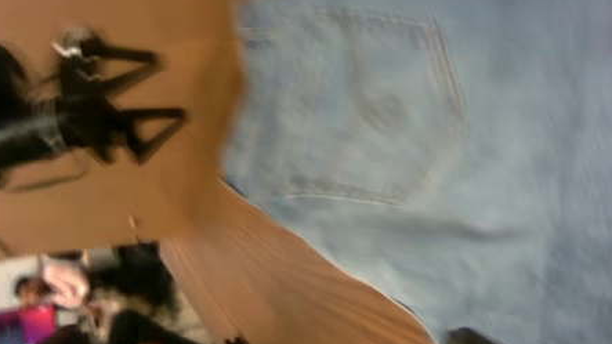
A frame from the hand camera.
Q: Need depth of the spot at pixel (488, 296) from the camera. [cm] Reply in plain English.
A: Somewhere near 25.2 cm.
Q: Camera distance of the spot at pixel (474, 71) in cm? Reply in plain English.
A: 25.8 cm or so.
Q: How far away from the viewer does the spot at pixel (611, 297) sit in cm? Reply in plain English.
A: It's roughly 20.5 cm from the lens.
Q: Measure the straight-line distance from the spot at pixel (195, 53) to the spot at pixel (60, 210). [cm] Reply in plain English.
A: About 40.9 cm.
